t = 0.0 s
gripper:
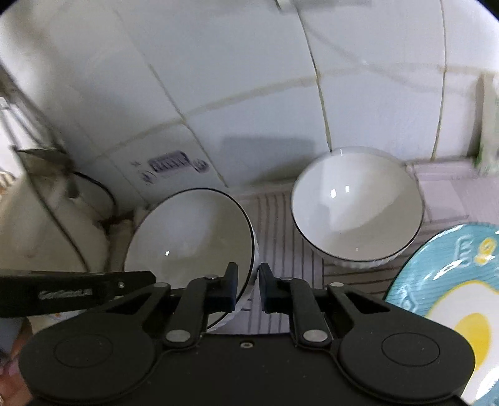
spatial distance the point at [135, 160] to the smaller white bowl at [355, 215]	28 cm.
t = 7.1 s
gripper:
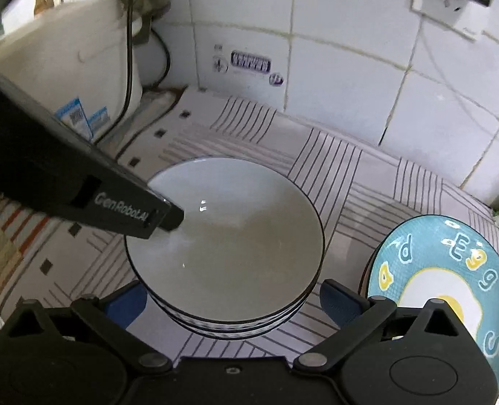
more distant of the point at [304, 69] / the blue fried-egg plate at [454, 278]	The point at [304, 69].
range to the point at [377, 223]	27 cm.
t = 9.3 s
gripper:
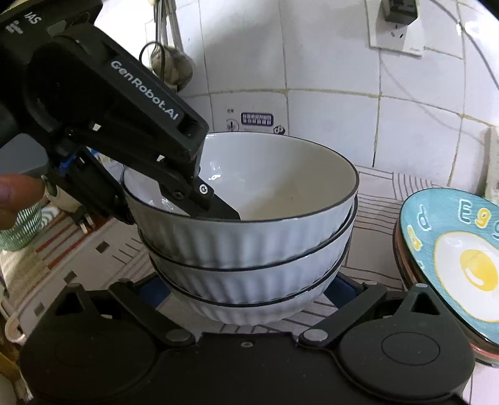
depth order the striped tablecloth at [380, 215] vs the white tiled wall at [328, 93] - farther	The white tiled wall.
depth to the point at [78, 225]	29 cm.
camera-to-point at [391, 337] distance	5 cm.
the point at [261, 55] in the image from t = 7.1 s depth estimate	33 cm.
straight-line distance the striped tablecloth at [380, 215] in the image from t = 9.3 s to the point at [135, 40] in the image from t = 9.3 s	58 cm.
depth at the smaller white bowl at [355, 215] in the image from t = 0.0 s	23 cm.
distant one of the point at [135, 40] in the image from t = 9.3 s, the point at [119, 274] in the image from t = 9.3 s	The point at [135, 40] in the image from t = 9.3 s.
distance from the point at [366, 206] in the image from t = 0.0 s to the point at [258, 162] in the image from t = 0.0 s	14 cm.
